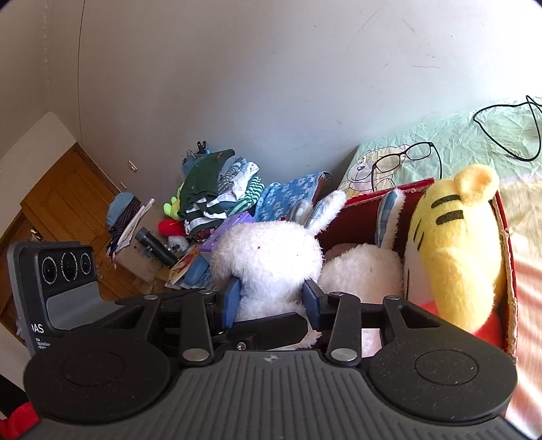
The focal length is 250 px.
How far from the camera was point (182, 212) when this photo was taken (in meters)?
0.796

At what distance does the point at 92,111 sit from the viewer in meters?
1.270

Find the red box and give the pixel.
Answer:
[505,244]

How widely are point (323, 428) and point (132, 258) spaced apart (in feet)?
4.162

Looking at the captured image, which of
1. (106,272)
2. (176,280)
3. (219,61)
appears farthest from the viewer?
(106,272)

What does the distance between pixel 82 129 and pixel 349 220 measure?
7.508 ft

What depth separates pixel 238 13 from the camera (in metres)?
0.491

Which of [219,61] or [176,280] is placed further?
[176,280]

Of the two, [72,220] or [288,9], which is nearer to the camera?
[288,9]

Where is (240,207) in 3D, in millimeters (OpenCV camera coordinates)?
(-97, -37, 759)

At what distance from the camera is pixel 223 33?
556 millimetres

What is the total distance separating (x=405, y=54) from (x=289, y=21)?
10.92 inches

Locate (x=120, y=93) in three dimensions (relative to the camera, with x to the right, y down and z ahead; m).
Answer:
(-0.762, -0.634, 0.989)

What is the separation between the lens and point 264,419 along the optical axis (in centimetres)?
3.7

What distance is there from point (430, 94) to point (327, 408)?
2.013 feet

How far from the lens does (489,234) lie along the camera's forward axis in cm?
10.0

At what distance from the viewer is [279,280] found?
14.2cm

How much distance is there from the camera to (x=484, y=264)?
90 millimetres
